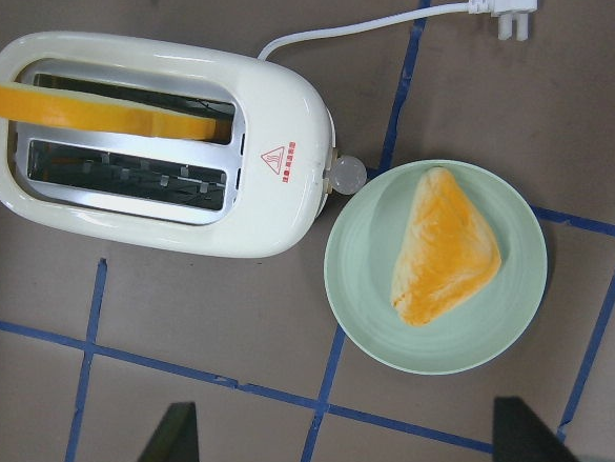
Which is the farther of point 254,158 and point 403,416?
point 403,416

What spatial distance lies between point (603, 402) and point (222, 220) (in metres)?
0.42

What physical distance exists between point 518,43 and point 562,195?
0.14 meters

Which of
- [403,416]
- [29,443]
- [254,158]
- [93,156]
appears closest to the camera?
[254,158]

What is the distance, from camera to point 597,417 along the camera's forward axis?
18.61 inches

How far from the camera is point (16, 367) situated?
509 mm

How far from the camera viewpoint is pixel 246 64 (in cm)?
29.7

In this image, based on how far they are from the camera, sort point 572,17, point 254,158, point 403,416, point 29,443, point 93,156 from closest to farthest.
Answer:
point 254,158
point 93,156
point 572,17
point 403,416
point 29,443

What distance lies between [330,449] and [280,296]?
0.17 m

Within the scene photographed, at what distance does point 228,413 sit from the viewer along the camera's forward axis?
49.8 cm

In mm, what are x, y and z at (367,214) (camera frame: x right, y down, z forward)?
(56, -16, 451)

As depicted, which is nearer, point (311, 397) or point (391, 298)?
point (391, 298)

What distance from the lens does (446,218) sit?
411 millimetres

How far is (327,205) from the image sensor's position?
1.504 feet

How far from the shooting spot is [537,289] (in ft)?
1.44

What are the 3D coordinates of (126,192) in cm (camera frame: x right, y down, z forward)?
(-12.2, -2.6, 32.9)

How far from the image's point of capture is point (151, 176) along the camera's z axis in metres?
0.34

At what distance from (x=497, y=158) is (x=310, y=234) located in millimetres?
185

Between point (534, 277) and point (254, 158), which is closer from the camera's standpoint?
point (254, 158)

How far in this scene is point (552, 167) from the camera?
44.0 centimetres

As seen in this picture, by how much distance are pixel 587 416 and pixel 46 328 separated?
21.60 inches

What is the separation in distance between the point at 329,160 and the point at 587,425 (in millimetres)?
386

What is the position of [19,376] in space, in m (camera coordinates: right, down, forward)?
(-0.303, 0.152, 0.510)
